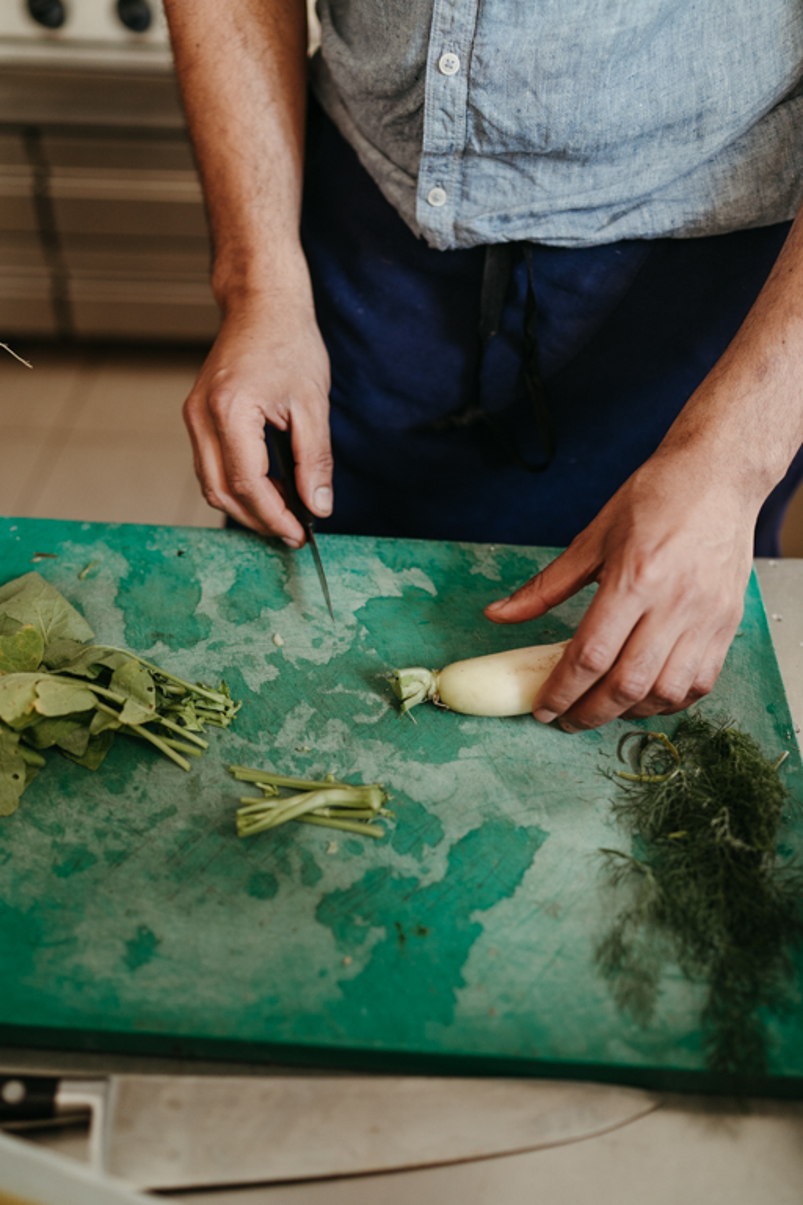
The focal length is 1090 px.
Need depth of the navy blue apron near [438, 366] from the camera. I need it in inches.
The navy blue apron near [438, 366] sits about 28.5 inches away.

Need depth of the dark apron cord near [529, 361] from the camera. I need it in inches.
The dark apron cord near [529, 361] sits about 27.1 inches away.

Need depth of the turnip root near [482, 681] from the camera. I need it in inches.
The turnip root near [482, 681] sits about 22.2 inches away.

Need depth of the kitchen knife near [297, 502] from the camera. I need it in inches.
The kitchen knife near [297, 502] sits about 25.1 inches away.

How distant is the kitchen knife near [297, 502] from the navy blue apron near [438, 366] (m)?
0.155 meters or so.

